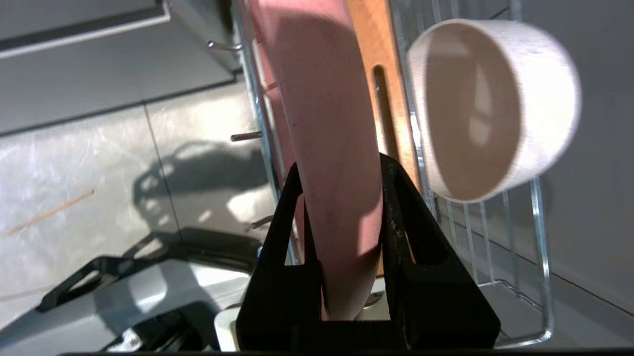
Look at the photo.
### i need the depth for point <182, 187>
31.8 inches.

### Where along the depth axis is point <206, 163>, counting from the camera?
31.6 inches.

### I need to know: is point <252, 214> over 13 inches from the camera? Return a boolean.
True

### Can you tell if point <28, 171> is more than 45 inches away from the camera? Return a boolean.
False

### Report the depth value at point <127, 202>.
31.9 inches.

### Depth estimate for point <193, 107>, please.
31.1 inches.

